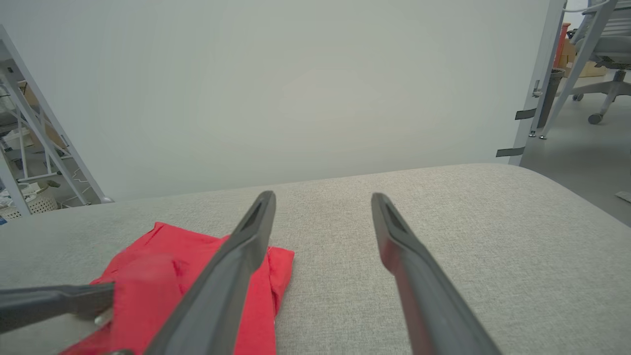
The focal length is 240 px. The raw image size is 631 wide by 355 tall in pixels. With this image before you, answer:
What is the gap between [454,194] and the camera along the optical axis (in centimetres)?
33.6

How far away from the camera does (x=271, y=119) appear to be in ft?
1.899

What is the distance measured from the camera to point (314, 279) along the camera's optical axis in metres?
0.235

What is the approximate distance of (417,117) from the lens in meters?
0.552

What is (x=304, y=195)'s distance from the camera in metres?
0.381

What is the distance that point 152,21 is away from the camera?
0.498 m

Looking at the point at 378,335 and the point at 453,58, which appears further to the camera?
the point at 453,58

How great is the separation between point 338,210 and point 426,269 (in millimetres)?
263

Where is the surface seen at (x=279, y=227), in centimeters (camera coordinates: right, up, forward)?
(-4.4, -6.6, 31.2)

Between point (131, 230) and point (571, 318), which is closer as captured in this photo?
point (571, 318)

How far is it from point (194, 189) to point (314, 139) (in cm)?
38.1

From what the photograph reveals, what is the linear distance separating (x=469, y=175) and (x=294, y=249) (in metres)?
0.298

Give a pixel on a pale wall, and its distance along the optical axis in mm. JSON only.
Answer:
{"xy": [296, 74], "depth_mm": 526}

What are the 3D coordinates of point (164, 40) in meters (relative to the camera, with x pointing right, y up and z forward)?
(-0.324, 0.293, 0.515)

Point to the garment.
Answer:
(157,256)

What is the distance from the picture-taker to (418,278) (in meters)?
0.069

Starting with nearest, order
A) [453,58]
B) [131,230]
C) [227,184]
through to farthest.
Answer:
[131,230] → [453,58] → [227,184]

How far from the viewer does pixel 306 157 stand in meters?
0.619

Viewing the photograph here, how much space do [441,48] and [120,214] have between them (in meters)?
0.671
